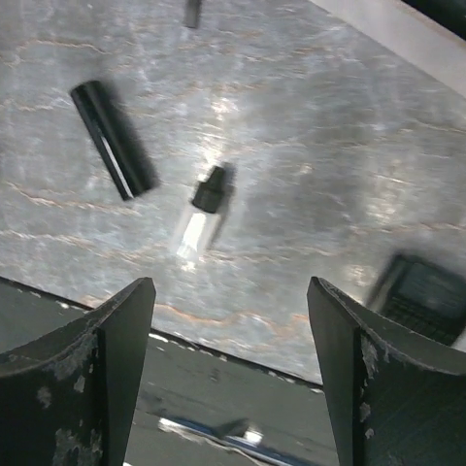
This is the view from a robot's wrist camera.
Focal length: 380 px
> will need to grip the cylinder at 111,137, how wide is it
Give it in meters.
Somewhere near 0.023 meters.
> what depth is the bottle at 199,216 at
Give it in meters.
0.203 meters, roughly.
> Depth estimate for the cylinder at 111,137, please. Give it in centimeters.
Looks like 20.4 centimeters.
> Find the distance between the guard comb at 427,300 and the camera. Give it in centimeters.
Its depth is about 19.5 centimeters.
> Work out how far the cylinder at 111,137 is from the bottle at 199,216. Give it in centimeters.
Roughly 6.4 centimeters in a straight line.
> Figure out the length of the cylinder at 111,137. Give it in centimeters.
Roughly 6.6 centimeters.
